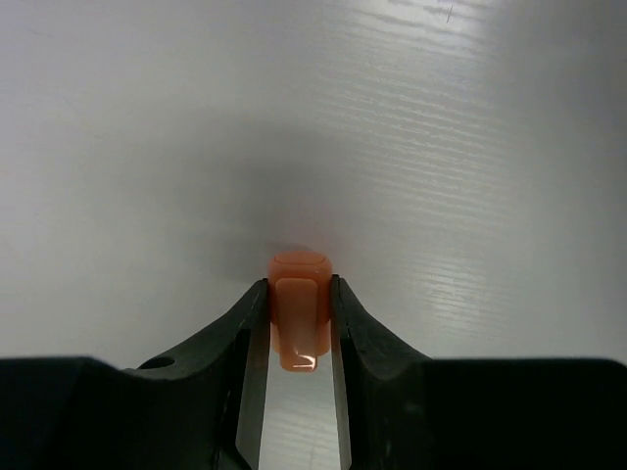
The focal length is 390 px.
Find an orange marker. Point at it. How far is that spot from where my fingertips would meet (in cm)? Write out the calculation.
Where the fingertips would meet: pixel (301, 287), depth ≈ 14.9 cm
Orange marker: pixel (299, 274), depth ≈ 13.4 cm
Forward = object depth - fingertip depth = 13.4 - 14.9 = -1.5 cm
Right of the fingertips ≈ 0.0 cm
Down from the fingertips ≈ -0.6 cm
Distance = √(forward² + right² + down²) = √((-1.5)² + 0.0² + (-0.6)²) = 1.6 cm
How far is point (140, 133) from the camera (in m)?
0.144
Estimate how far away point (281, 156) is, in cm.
14.4
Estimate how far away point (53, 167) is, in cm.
15.1
